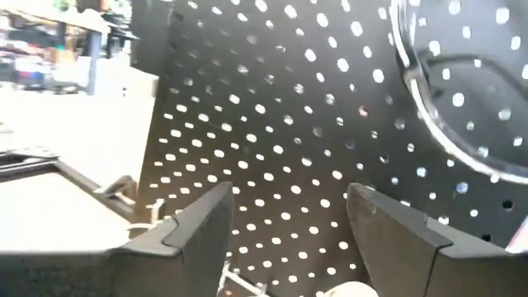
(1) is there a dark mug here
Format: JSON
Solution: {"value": false}
